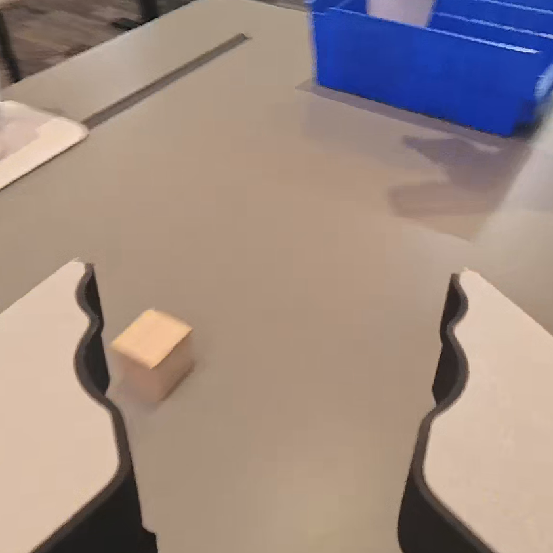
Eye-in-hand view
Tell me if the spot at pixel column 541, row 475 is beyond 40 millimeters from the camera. yes
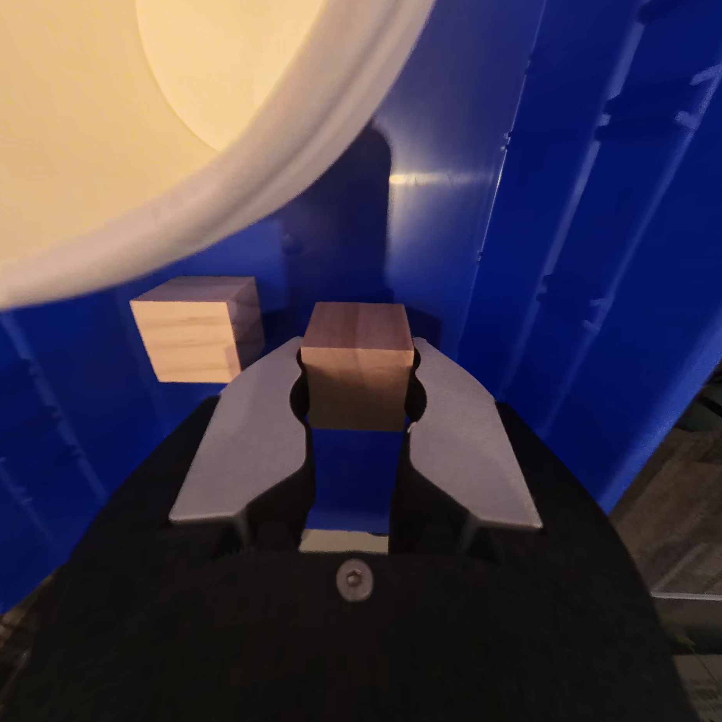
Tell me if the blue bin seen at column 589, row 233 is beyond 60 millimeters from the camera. yes
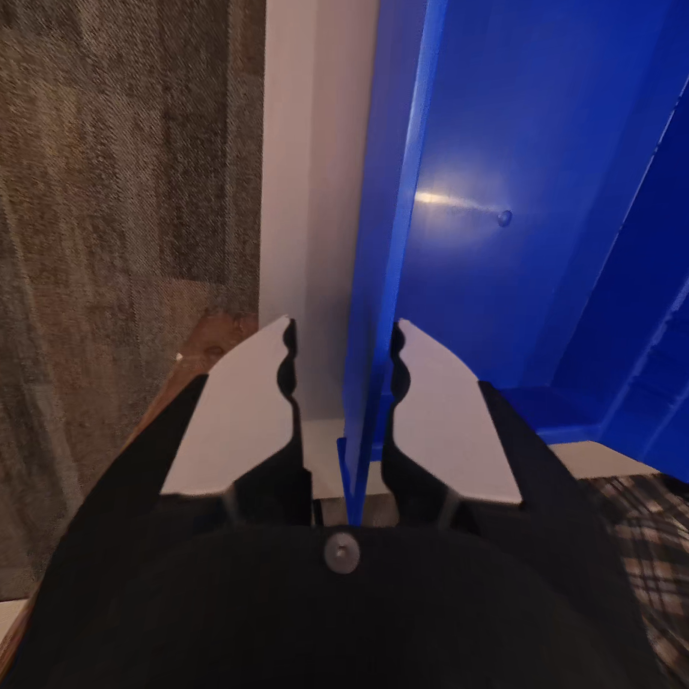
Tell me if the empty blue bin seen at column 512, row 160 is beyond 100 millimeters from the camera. yes
